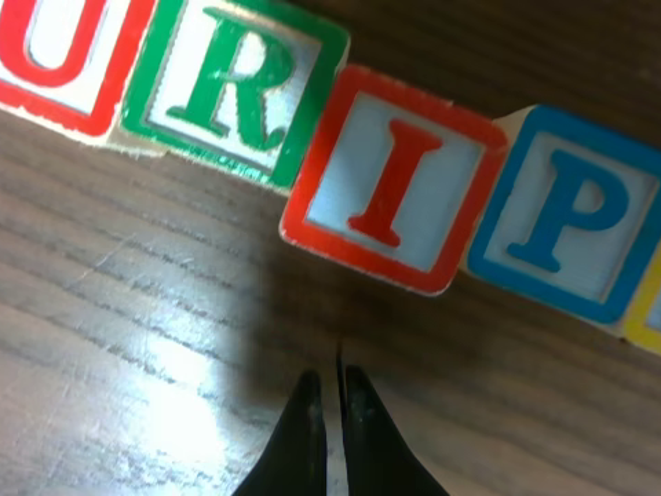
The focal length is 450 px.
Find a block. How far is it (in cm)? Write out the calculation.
Pixel: (406, 153)
Edge pixels: (359, 270), (430, 95)
Size in the image = sqrt((430 - 359)**2 + (270 - 95)**2) = 189 px
Real size ~ 3.0 cm
Distance = focal length * real size / size in the image = 450 * 3.0 / 189 = 7.1 cm
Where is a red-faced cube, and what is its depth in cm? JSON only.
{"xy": [33, 54], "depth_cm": 6.9}
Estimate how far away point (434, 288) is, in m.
0.075
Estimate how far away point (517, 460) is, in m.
0.112
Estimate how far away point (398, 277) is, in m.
0.075
